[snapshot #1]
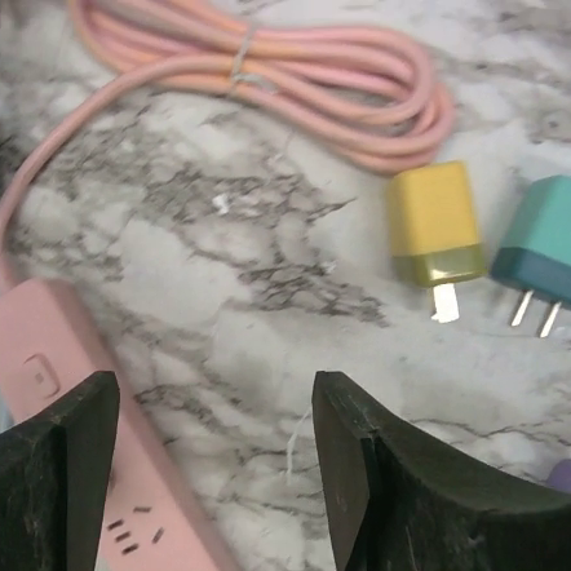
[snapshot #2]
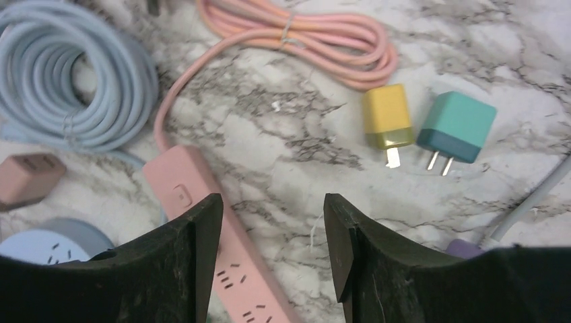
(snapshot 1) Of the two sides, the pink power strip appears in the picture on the left.
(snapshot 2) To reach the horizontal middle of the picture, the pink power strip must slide right.
